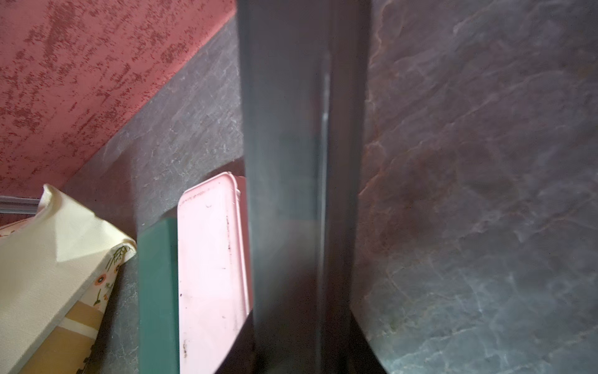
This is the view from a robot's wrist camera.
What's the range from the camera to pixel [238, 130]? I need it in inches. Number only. 9.8
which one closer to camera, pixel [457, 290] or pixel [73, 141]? pixel [457, 290]
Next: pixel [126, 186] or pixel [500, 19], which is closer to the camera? pixel [500, 19]
